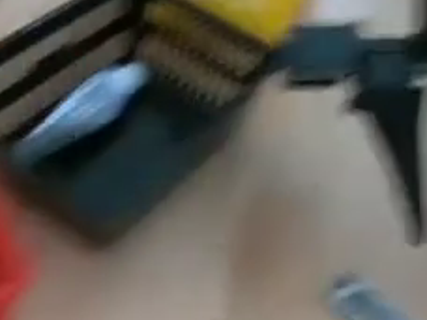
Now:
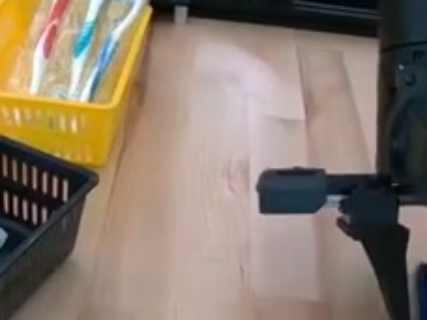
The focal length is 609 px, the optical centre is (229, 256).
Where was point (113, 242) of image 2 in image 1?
[283, 127]
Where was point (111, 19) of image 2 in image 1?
out of view
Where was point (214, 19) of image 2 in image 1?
out of view
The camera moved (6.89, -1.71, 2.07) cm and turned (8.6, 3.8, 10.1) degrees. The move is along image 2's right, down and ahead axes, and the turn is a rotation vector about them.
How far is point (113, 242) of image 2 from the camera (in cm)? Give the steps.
Same point in image 1: (283, 127)
Lens distortion: small
Corrected for the turn = (283, 127) rotated by (-8.6, -3.8, -10.1) degrees = (227, 216)
Disparity in x = 227 - 113 = 114 px
Pixels from centre = 227 - 229 = -2 px
Depth = (focal length * move right - pixels from centre * move ahead) / disparity = (609 * 6.89 - (-2) * 2.07) / 114 = (4196.01 - (-4.14)) / 114 = 4200.15 / 114 = 36.8 cm
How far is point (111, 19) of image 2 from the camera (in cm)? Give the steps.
Same point in image 1: out of view, so can't triangulate
Estimated depth: about 44.8 cm
